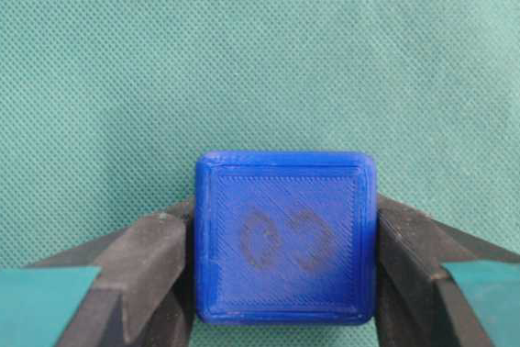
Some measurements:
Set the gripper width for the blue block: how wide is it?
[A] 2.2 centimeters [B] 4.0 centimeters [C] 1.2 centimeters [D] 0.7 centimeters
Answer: [B] 4.0 centimeters
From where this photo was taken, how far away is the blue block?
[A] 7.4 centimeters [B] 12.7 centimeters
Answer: [B] 12.7 centimeters
